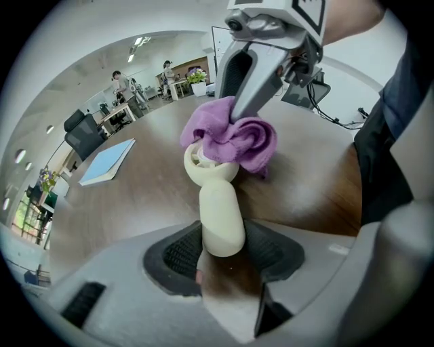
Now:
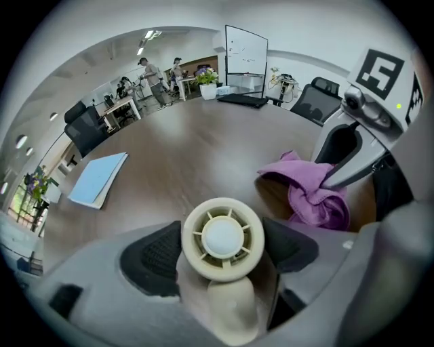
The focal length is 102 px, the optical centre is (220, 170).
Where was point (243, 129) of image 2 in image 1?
hidden
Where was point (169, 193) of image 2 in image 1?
[172, 155]
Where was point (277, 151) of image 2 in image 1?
hidden
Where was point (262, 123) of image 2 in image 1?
hidden
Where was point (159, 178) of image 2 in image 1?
[163, 149]
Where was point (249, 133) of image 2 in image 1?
hidden
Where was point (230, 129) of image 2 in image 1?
hidden
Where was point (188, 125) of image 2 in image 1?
[184, 115]
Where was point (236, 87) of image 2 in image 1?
hidden
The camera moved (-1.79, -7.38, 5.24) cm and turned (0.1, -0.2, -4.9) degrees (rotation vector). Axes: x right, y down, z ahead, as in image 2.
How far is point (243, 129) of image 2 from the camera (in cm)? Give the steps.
In image 1: hidden, so can't triangulate
Estimated depth ≈ 24.3 cm
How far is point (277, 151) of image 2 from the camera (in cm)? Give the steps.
In image 1: hidden, so can't triangulate
Estimated depth ≈ 19.0 cm
